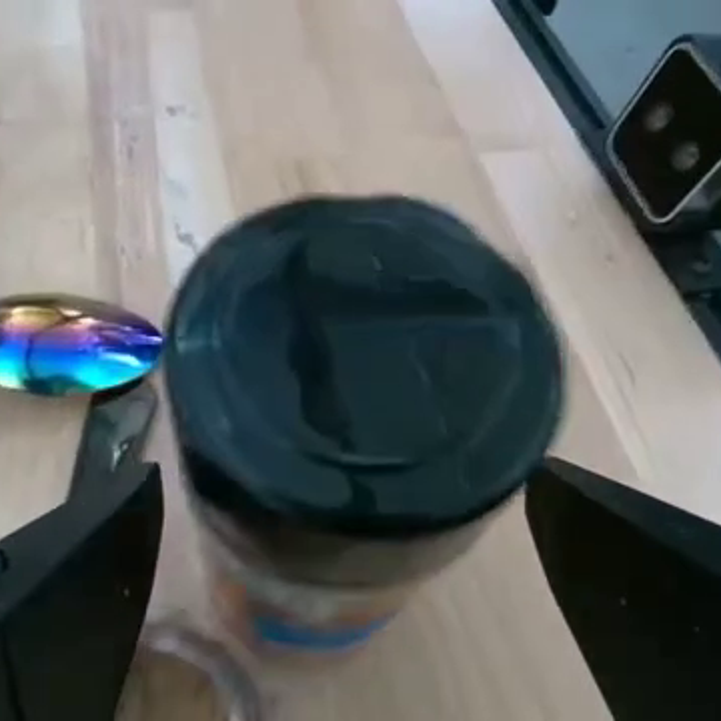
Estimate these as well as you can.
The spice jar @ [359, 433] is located 4.2 cm from the end effector's fingertips.
